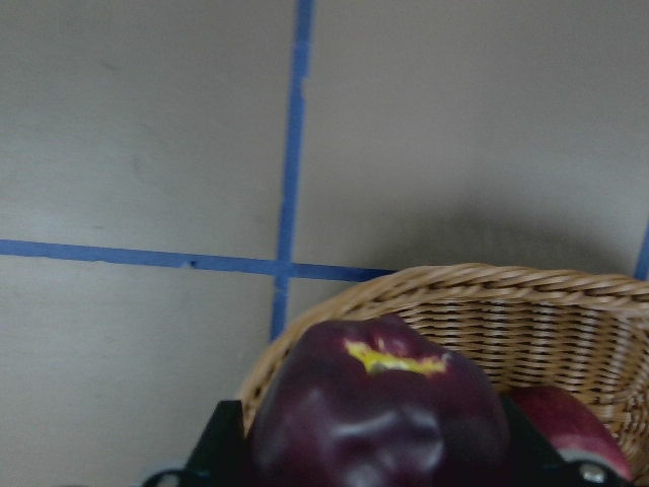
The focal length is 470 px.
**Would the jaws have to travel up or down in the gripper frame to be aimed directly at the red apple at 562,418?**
down

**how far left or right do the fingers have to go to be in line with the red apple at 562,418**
5.1 inches right

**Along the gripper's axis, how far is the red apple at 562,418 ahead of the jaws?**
4.6 inches

